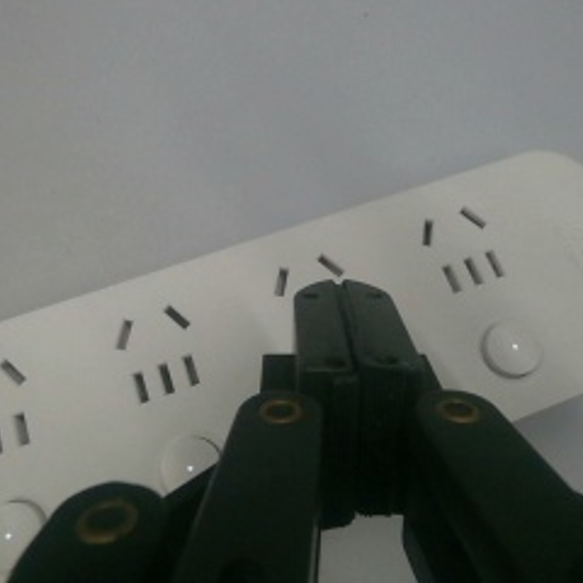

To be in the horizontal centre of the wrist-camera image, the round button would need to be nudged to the left.
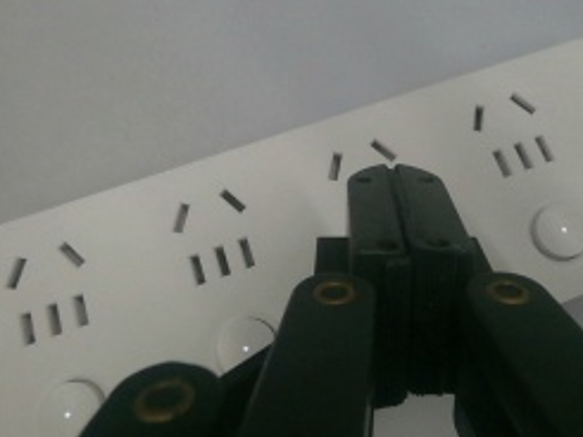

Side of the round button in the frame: right.
